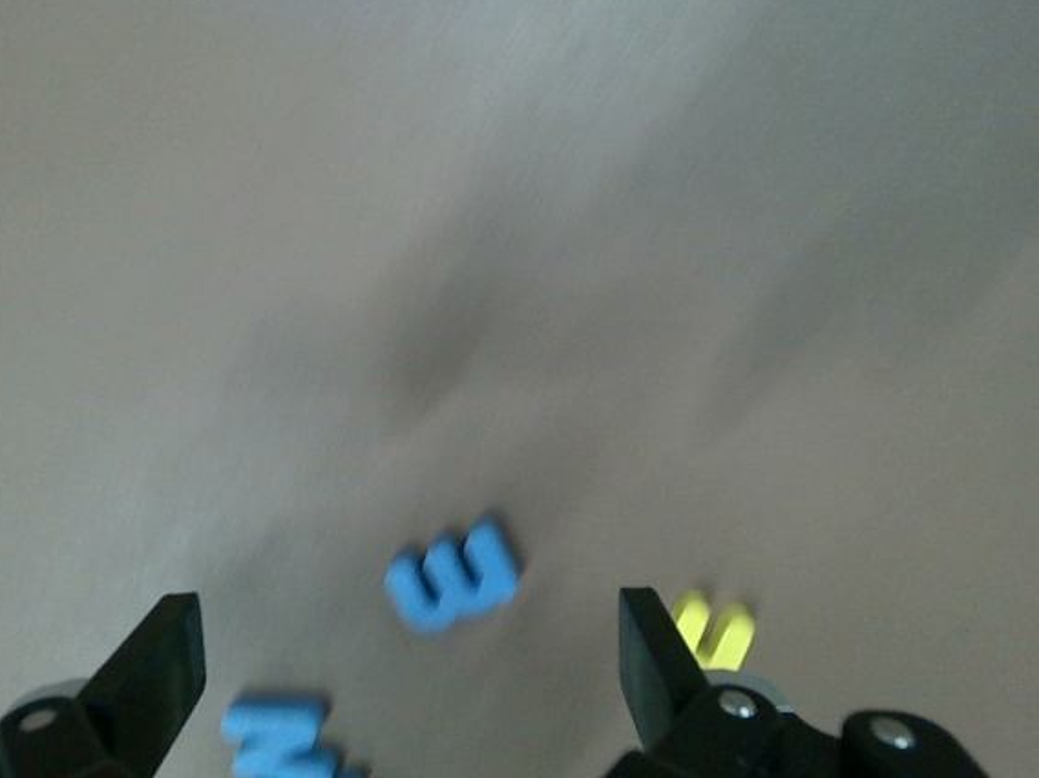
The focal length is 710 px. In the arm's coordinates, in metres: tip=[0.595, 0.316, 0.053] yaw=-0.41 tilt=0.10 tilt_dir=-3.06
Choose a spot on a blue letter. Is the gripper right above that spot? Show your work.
Blue letter: at (450, 576)
Where the gripper would land: (437, 506)
Gap right in the picture ≈ 0.004 m
Gap up in the picture ≈ -0.020 m
Picture right, in the arm's axes = (cos(yaw), sin(yaw)) = (cos(-0.41), sin(-0.41)) = (0.917, -0.399)
Picture up, in the arm's axes = (-sin(yaw), cos(yaw)) = (0.399, 0.917)
Move = gap right × picture right + gap up × picture up = 0.004 × (0.917, -0.399) + (-0.020) × (0.399, 0.917) = (-0.004, -0.020) m
Goal = tip + move = (0.595, 0.316) + (-0.004, -0.020) = (0.591, 0.296) m
Length of the move = √((-0.004)² + (-0.020)²) = 0.02040 m
Lined up (within 0.02 m)? 0.02040 ≥ 0.02, so no
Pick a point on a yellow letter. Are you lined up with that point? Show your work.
Yellow letter: at (729, 640)
Where the gripper would land: (437, 506)
Gap right in the picture ≈ 0.088 m
Gap up in the picture ≈ -0.040 m
Picture right, in the arm's axes = (cos(yaw), sin(yaw)) = (cos(-0.41), sin(-0.41)) = (0.917, -0.399)
Picture up, in the arm's axes = (-sin(yaw), cos(yaw)) = (0.399, 0.917)
Move = gap right × picture right + gap up × picture up = 0.088 × (0.917, -0.399) + (-0.040) × (0.399, 0.917) = (0.065, -0.072) m
Goal = tip + move = (0.595, 0.316) + (0.065, -0.072) = (0.660, 0.244) m
Length of the move = √(0.065² + (-0.072)²) = 0.097 m
Lined up (within 0.02 m)? 0.097 ≥ 0.02, so no
